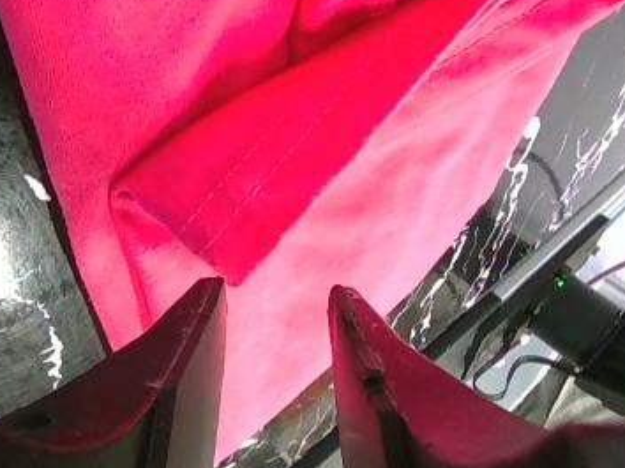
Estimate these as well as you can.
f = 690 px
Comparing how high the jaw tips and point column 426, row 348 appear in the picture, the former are higher.
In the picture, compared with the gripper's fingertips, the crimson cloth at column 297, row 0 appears higher.
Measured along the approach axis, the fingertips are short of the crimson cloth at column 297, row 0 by 2.2 in.
